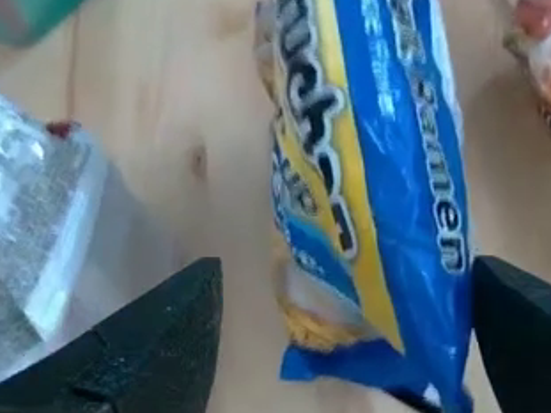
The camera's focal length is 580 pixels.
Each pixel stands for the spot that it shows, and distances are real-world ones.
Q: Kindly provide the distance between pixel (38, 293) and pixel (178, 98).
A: around 142 mm
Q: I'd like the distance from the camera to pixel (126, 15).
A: around 318 mm
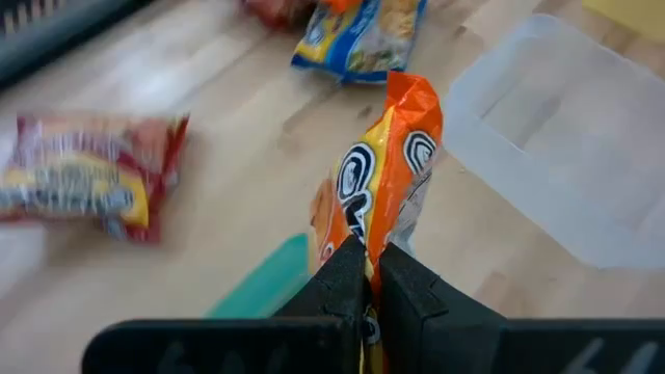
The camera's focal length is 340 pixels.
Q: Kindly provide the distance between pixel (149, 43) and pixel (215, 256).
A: around 249 mm
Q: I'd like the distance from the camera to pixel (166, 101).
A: around 329 mm
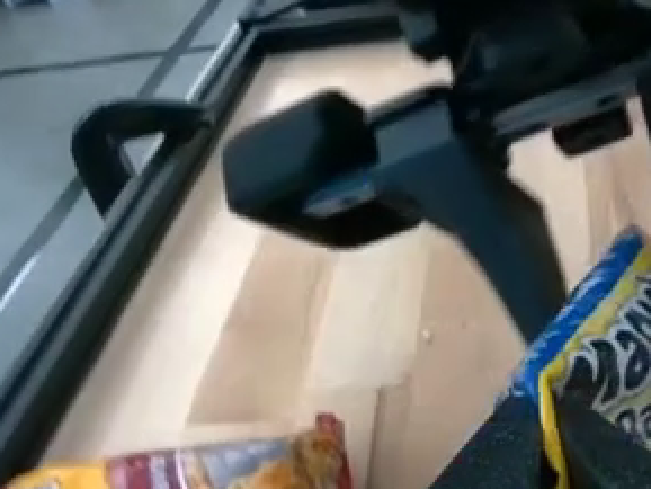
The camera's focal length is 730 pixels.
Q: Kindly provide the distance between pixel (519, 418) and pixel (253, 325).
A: around 242 mm
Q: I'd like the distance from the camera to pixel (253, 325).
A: around 327 mm
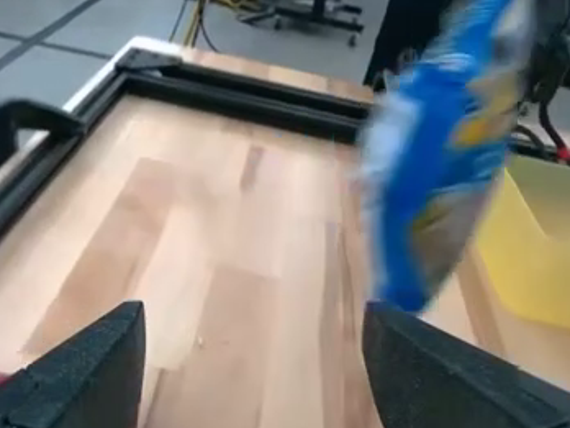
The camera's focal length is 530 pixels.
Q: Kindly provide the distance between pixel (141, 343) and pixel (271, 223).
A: around 319 mm
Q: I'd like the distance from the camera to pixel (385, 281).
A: around 208 mm
